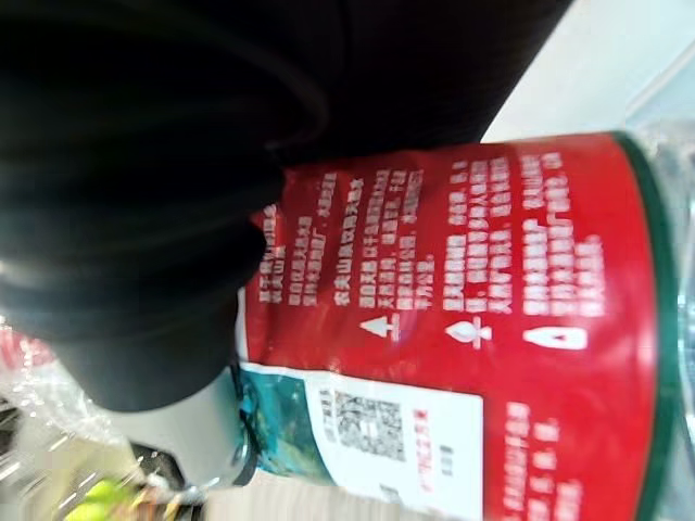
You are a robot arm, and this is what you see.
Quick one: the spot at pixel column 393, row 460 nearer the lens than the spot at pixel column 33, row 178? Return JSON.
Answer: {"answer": false}
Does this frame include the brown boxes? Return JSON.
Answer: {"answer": false}
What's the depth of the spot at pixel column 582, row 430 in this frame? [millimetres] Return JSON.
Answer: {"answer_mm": 51}
